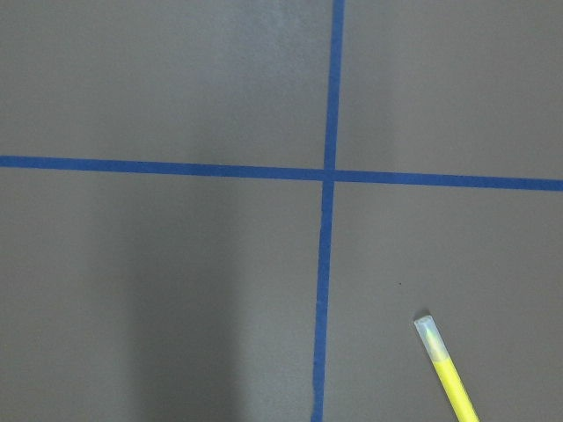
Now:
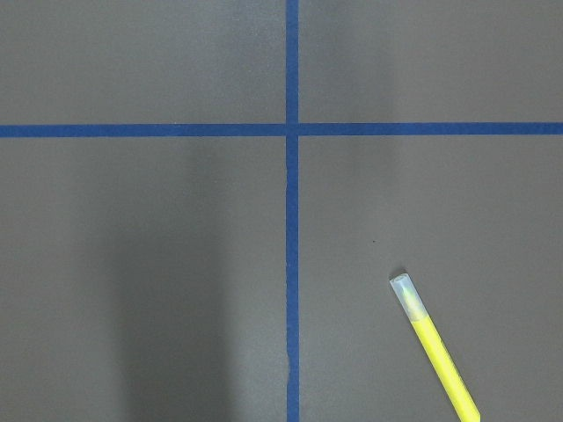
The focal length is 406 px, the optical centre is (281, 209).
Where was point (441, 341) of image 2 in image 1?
[460, 383]
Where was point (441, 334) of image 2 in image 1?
[460, 376]
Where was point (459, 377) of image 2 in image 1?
[476, 419]
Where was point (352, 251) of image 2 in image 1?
[379, 292]
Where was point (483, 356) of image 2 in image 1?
[499, 399]
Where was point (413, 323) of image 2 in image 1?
[435, 363]
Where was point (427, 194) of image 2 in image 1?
[452, 242]
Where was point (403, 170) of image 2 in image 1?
[430, 219]
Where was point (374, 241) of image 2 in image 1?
[400, 284]
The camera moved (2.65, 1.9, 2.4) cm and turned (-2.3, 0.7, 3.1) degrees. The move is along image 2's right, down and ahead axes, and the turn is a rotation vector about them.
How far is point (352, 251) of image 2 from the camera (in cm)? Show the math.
Match in image 1: (379, 292)
Lens distortion: small
Without the rotation = (379, 292) rotated by (2.3, -0.7, -3.1) degrees = (377, 270)
Disparity in x = 377 - 352 = 25 px
Pixels from centre = 377 - 281 = 96 px
Depth = (focal length * move right - pixels from centre * move ahead) / disparity = (406 * 2.65 - 96 * 2.4) / 25 = (1075.9 - 230.4) / 25 = 845.5 / 25 = 33.8 cm
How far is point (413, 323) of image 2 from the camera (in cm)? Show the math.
Match in image 1: (435, 363)
Lens distortion: small
Without the rotation = (435, 363) rotated by (2.3, -0.7, -3.1) degrees = (435, 336)
Disparity in x = 435 - 413 = 22 px
Pixels from centre = 435 - 281 = 154 px
Depth = (focal length * move right - pixels from centre * move ahead) / disparity = (406 * 2.65 - 154 * 2.4) / 22 = (1075.9 - 369.6) / 22 = 706.3 / 22 = 32.1 cm
